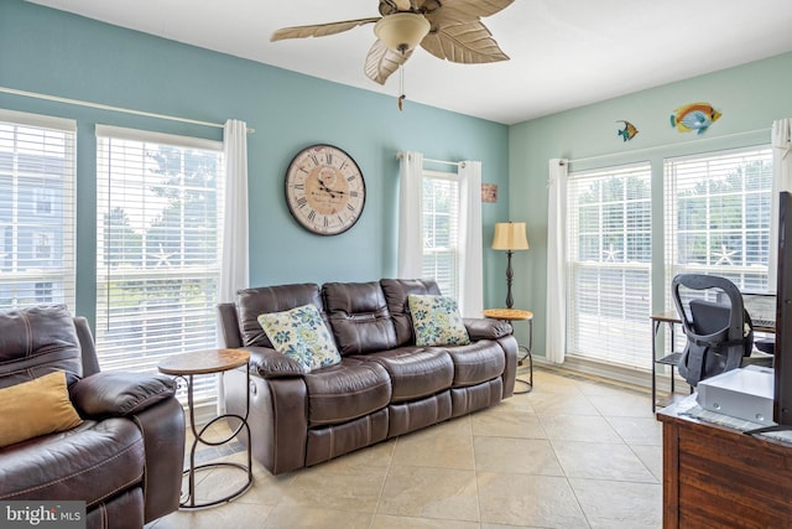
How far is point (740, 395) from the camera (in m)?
1.146
